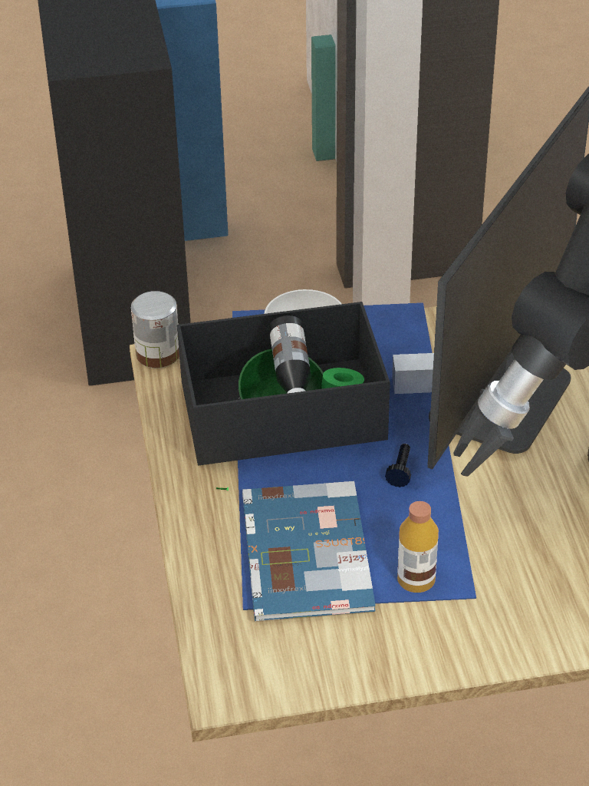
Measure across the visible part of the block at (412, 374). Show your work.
Physical size ≈ 6.2 cm
Opposite edges: (412, 354), (412, 392)
Apparent size = 392 - 354 = 38 px
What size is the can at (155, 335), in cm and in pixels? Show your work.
Physical size ≈ 12.6 cm
Opposite edges: (152, 291), (158, 367)
Apparent size = √((158 - 152)² + (367 - 291)²) = 76 px
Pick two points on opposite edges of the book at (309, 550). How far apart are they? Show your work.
Physical size ≈ 16.8 cm
Opposite edges: (249, 556), (364, 545)
Apparent size = √((364 - 249)² + (556 - 545)²) = 116 px
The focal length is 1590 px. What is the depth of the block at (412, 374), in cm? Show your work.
Distance = focal length · physical size / apparent size = 1590 · 6.2 / 38 = 259.4 cm
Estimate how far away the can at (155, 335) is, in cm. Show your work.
Distance = focal length · physical size / apparent size = 1590 · 12.6 / 76 = 263.6 cm
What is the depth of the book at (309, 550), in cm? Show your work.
Distance = focal length · physical size / apparent size = 1590 · 16.8 / 116 = 230.3 cm
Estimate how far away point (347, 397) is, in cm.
241.6
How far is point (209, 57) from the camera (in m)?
4.080
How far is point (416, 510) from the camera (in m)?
2.178
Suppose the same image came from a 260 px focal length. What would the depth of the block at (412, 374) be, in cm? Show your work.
Distance = focal length · physical size / apparent size = 260 · 6.2 / 38 = 42.4 cm
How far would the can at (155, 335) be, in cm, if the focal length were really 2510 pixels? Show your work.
Distance = focal length · physical size / apparent size = 2510 · 12.6 / 76 = 416.1 cm
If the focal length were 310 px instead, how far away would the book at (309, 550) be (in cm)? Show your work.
Distance = focal length · physical size / apparent size = 310 · 16.8 / 116 = 44.9 cm
